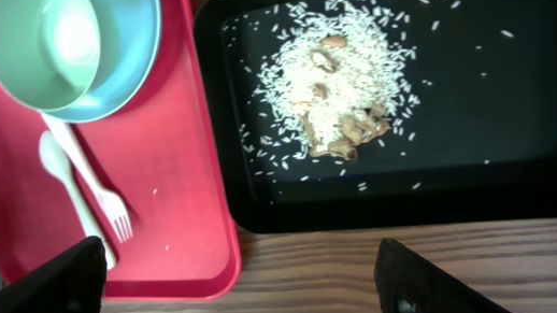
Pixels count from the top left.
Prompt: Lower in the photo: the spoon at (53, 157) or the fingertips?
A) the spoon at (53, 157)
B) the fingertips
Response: B)

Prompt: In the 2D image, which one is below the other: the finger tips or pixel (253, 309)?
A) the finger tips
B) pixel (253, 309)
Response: B)

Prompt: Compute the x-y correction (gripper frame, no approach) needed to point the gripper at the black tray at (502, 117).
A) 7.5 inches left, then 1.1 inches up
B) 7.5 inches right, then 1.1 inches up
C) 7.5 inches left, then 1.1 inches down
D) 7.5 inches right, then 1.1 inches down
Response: D)

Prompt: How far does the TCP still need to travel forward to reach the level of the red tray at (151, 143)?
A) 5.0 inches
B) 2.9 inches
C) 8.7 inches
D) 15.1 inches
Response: C)

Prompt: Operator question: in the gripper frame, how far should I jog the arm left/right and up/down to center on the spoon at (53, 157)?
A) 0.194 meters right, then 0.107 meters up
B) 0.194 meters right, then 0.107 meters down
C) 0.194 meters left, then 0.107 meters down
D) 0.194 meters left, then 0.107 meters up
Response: C)

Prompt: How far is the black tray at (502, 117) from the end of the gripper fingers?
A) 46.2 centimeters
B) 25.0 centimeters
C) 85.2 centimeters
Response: B)

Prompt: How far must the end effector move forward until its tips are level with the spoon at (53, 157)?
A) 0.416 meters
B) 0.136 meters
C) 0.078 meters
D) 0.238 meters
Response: D)

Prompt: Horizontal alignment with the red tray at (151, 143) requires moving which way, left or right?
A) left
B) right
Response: A)

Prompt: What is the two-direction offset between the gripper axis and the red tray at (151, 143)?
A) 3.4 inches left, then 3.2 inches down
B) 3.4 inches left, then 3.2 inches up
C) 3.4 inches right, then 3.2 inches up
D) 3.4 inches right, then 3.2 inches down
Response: A)

